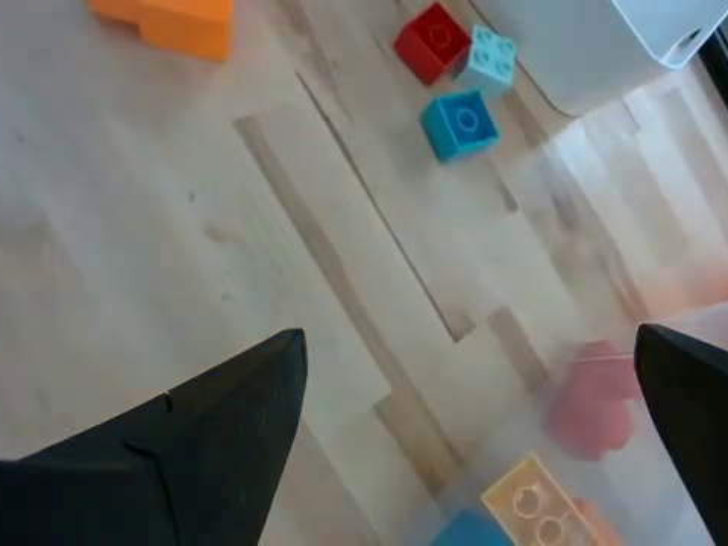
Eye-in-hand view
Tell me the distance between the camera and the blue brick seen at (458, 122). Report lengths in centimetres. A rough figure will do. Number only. 28
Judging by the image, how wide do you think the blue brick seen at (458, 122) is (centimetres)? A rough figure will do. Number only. 4
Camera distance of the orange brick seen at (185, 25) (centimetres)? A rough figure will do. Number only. 22
